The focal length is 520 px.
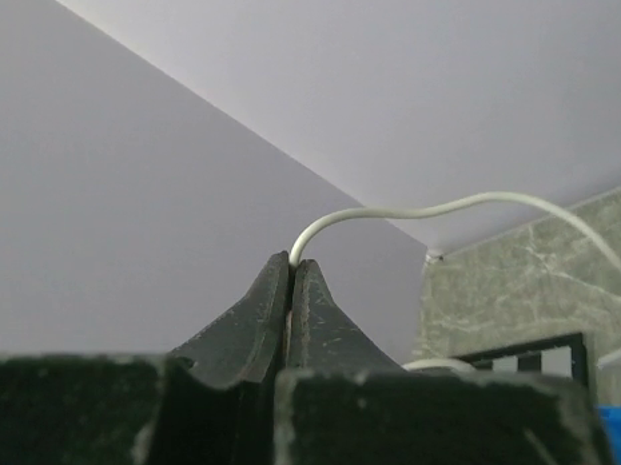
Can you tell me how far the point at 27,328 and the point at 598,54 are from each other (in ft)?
2.251

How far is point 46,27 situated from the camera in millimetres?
675

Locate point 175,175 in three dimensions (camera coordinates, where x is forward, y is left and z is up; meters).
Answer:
(0.715, 0.184, 0.078)

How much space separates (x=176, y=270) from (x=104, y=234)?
0.099 metres

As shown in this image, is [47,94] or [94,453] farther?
[47,94]

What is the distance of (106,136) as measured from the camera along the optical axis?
67.5 centimetres

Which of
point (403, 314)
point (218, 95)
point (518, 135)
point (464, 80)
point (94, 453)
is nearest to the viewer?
point (94, 453)

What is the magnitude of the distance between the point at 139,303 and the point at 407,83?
0.432 meters

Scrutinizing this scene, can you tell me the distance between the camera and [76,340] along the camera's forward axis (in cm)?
58.4

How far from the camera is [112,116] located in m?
0.689

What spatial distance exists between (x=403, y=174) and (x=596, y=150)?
267mm

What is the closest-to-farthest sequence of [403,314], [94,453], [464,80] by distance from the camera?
[94,453]
[464,80]
[403,314]

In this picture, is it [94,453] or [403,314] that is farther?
[403,314]

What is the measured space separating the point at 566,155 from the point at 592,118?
7.0 cm

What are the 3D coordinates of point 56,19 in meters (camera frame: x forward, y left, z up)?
(0.687, 0.339, 0.285)

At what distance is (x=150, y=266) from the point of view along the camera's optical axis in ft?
2.157

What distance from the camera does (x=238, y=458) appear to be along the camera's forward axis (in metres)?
0.057

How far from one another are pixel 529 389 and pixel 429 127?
2.336 feet

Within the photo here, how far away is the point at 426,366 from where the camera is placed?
0.789 meters

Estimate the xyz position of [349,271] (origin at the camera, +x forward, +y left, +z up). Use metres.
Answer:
(0.830, -0.061, -0.061)

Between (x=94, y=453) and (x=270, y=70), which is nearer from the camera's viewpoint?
(x=94, y=453)

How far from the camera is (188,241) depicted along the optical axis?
0.698 meters

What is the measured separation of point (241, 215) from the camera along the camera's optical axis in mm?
755
